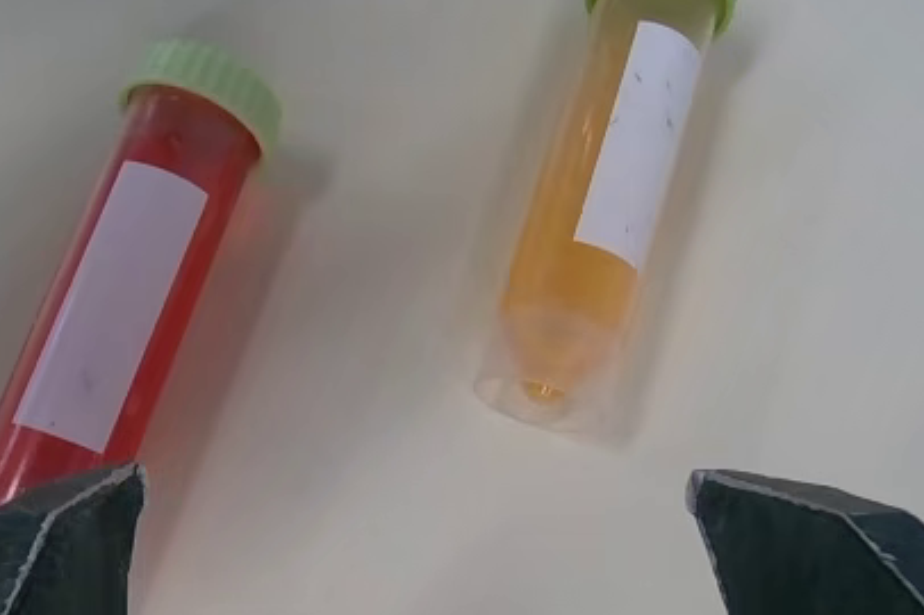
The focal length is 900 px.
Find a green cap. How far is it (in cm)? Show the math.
Pixel: (205, 71)
Edge pixels: (144, 66), (281, 115)
Size in pixels = √((281 − 144)² + (115 − 66)²) = 145 px
True size ≈ 3.0 cm
Distance = focal length × true size ÷ size in pixels = 900 × 3.0 ÷ 145 = 18.6 cm
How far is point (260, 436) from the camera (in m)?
0.191
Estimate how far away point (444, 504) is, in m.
0.190
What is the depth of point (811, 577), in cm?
7.9
